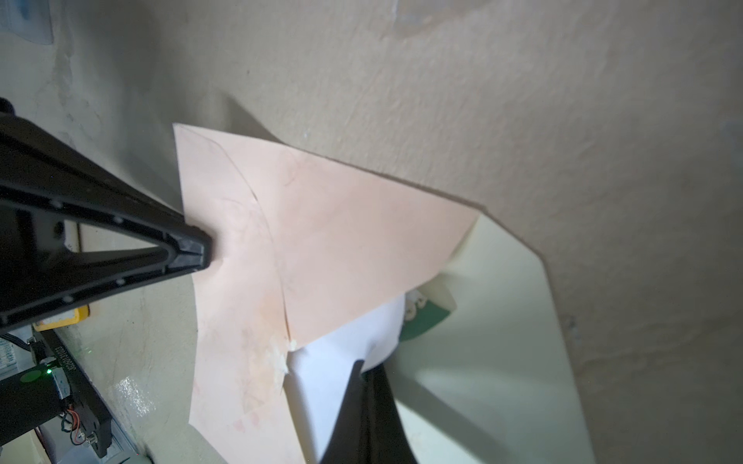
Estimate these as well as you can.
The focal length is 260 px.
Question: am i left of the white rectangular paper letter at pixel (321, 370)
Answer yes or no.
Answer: no

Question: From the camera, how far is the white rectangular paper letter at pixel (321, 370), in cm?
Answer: 10.5cm

